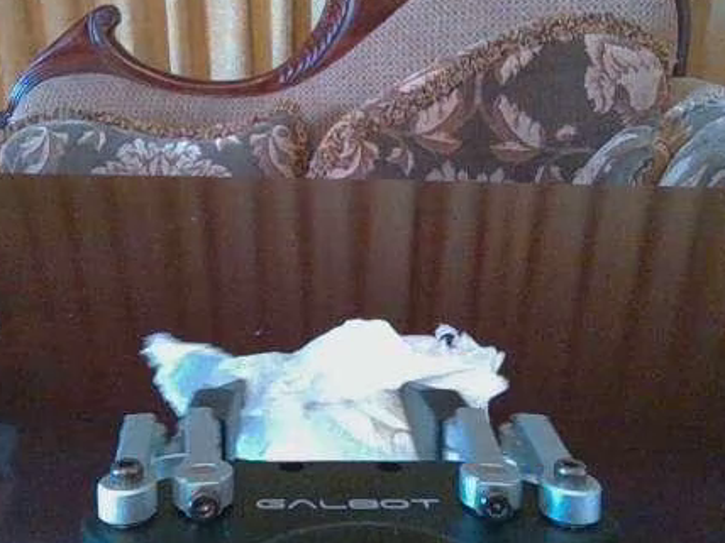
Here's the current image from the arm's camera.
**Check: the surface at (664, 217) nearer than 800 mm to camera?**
Yes

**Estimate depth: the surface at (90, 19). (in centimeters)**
About 155.3 cm

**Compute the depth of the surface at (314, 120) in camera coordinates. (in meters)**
About 1.508 m

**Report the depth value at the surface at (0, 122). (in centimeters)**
About 162.7 cm

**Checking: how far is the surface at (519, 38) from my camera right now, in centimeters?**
About 132.2 cm

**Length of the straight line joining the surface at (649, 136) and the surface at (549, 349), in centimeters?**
About 98.7 cm

